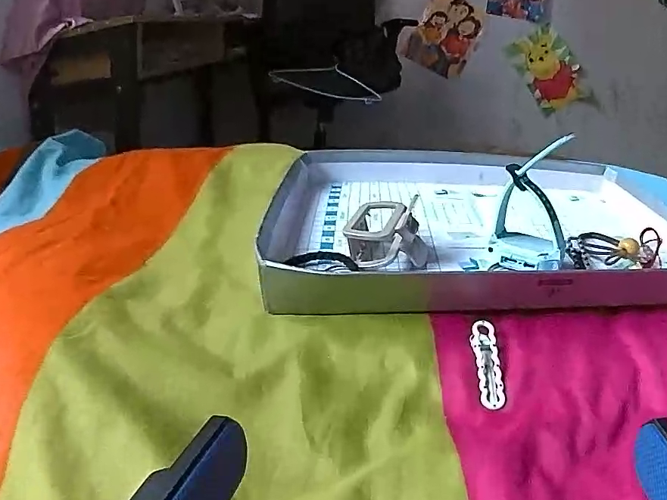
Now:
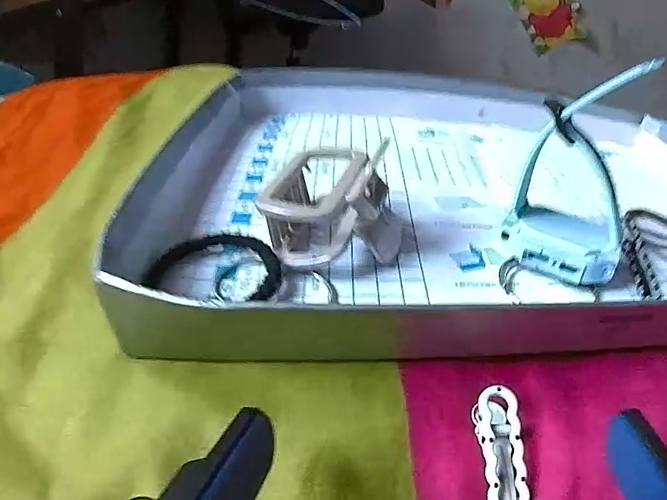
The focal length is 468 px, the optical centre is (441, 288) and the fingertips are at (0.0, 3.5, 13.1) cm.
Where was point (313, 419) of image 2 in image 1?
[383, 337]
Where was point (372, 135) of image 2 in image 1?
[405, 194]
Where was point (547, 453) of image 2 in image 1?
[513, 357]
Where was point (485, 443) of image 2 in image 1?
[476, 348]
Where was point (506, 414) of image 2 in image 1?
[488, 335]
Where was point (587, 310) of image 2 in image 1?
[531, 276]
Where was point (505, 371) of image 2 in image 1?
[489, 317]
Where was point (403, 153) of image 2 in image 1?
[426, 205]
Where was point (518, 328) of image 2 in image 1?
[493, 288]
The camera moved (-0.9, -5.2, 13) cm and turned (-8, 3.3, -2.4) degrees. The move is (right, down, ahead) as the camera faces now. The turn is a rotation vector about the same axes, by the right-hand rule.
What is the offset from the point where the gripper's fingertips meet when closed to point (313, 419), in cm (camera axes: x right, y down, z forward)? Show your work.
In image 1: (383, 337)
Lens distortion: small
With the camera's turn undone = (383, 337) rotated by (8, -3.3, 2.4) degrees = (355, 269)
Disparity in y = 269 − 419 = -150 px
Pixels from centre = 269 − 288 = -19 px
Depth = (focal length × move down − pixels from centre × move ahead) / disparity = (468 × (-5.2) − (-19) × 13) / (-150) = (-2433.6 − (-247)) / (-150) = -2186.6 / (-150) = 14.6 cm
Right of the camera ≈ -4.2 cm
Down from the camera ≈ 4.3 cm
From the fingertips = (right, down, depth) − fingertips = (-4.2, 4.3, 14.6) − (0.0, 3.5, 13.1) = (-4.2, 0.8, 1.5) cm
Between the fingers? maybe
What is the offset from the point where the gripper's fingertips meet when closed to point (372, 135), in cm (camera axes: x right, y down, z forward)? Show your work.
In image 1: (405, 194)
Lens distortion: too large to triangulate
Estimated depth ≈ 30.2 cm
Right of the camera ≈ -4.6 cm
Down from the camera ≈ -10.4 cm
From the fingertips = (right, down, depth) − fingertips = (-4.6, -10.4, 30.2) − (0.0, 3.5, 13.1) = (-4.6, -13.9, 17.1) cm
Between the fingers? no
